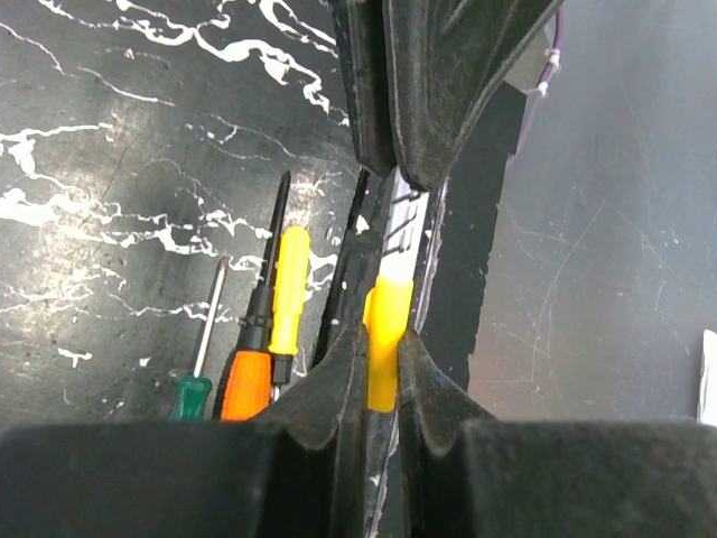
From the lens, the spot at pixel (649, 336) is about 0.460 metres away.
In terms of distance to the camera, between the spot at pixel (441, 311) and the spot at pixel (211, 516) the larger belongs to the spot at pixel (441, 311).
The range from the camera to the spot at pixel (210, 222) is 0.309 metres.
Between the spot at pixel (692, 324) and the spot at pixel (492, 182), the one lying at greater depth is the spot at pixel (692, 324).
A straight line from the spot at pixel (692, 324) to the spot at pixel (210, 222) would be 0.493 metres long.
